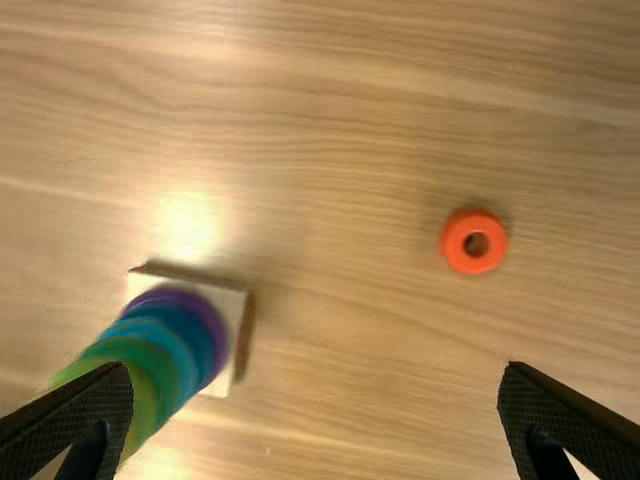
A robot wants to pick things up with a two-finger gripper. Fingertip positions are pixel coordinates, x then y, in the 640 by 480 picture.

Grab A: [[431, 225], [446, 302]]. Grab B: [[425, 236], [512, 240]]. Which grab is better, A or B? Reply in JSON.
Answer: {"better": "B", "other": "slips"}

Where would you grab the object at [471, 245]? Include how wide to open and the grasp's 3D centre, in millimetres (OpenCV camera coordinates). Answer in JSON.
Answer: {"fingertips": [[440, 277], [497, 197]], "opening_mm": 65, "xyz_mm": [104, -2, 260]}

